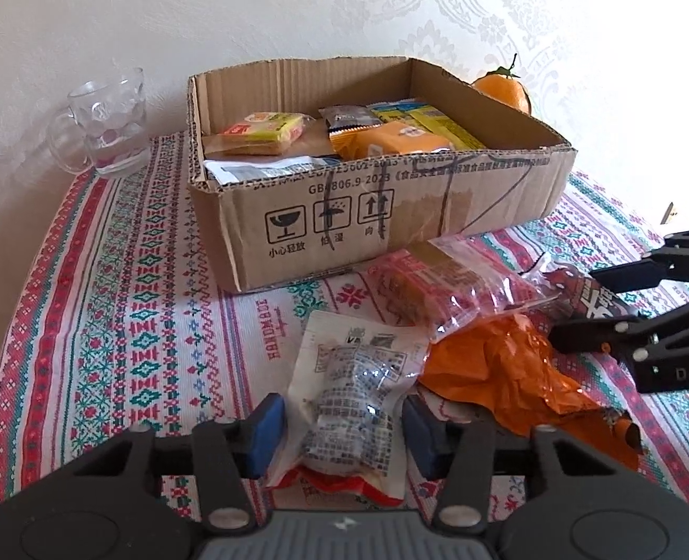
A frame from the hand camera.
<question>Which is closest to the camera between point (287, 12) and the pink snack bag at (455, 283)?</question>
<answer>pink snack bag at (455, 283)</answer>
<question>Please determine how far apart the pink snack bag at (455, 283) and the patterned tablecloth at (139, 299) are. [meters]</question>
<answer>0.179</answer>
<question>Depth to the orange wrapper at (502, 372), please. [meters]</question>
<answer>0.161</answer>
